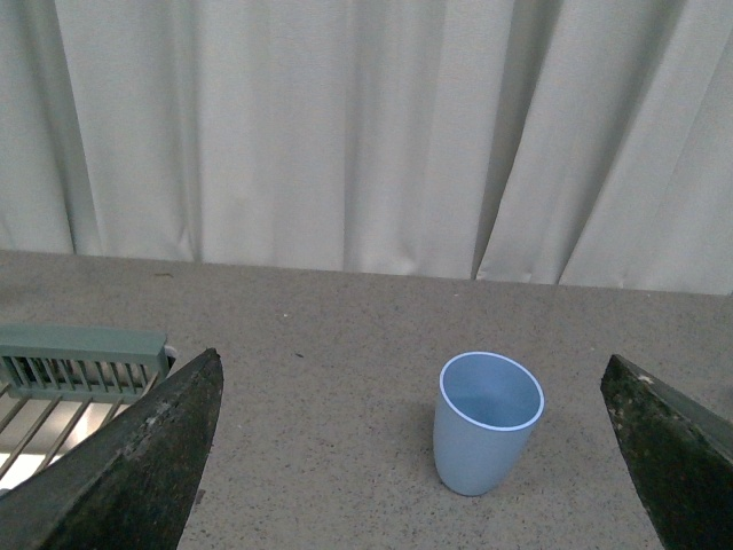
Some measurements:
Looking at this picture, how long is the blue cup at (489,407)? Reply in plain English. Somewhere around 115 mm.
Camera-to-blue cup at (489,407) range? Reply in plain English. 397 mm or so.
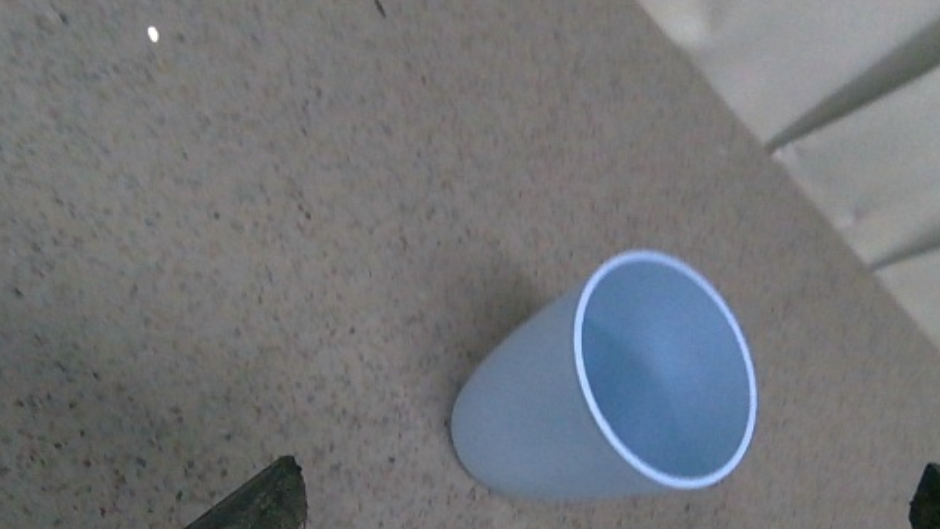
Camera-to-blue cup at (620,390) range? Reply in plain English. 295 mm or so.
